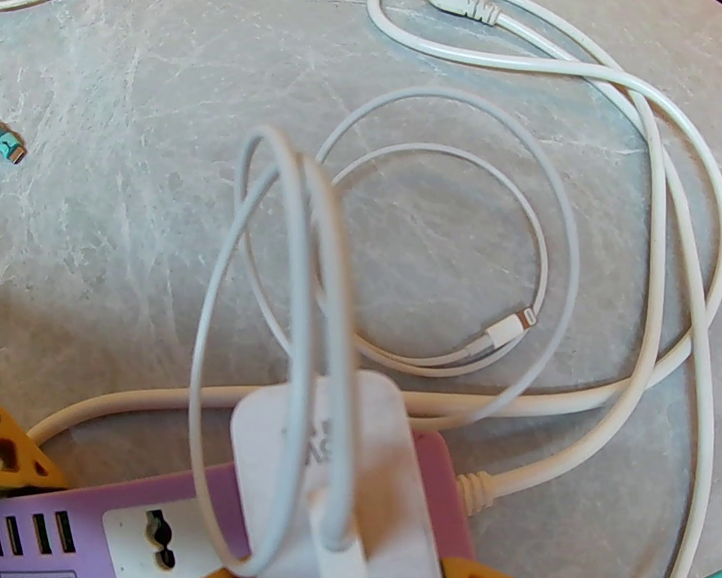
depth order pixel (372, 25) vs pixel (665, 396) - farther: Pixel (372, 25)
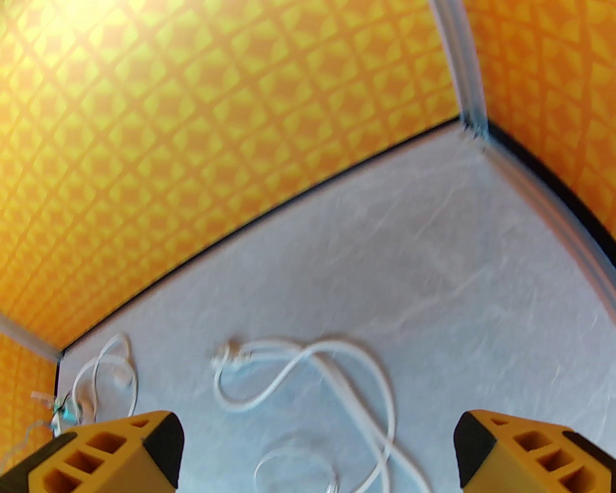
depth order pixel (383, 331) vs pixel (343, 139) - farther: Pixel (343, 139)
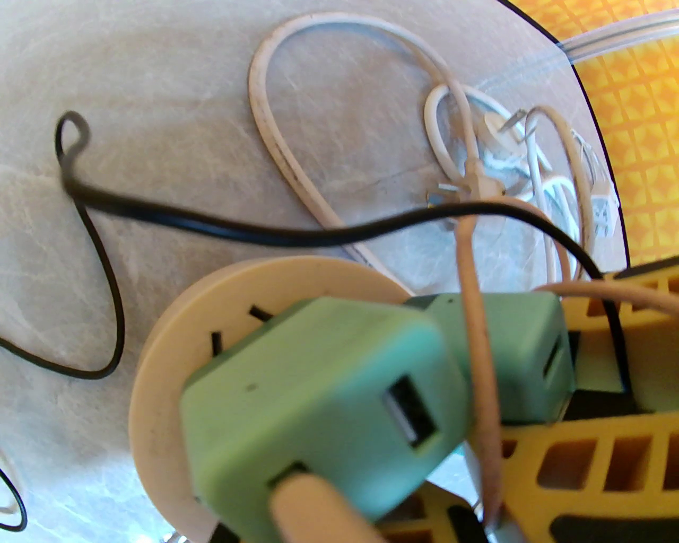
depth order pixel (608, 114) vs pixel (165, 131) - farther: Pixel (608, 114)
